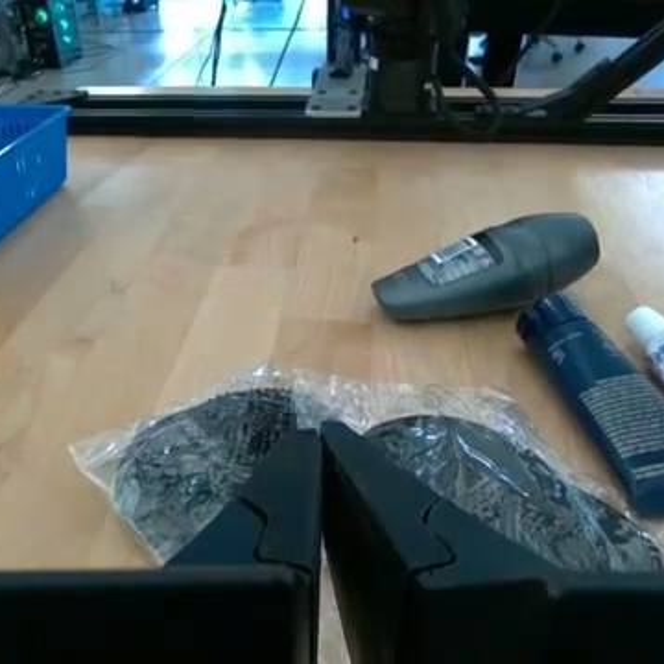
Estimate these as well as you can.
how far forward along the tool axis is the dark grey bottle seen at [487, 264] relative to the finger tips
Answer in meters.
0.197 meters

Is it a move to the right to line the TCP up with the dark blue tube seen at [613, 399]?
Yes

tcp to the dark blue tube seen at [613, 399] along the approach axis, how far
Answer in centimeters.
11.9 centimeters

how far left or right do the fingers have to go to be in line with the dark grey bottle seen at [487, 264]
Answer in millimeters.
104 millimeters to the right

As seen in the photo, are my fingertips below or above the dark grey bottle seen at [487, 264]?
Below

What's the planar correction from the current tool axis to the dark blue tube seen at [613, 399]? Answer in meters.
0.131 meters to the right and 0.047 meters down

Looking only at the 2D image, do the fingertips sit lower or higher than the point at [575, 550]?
Higher

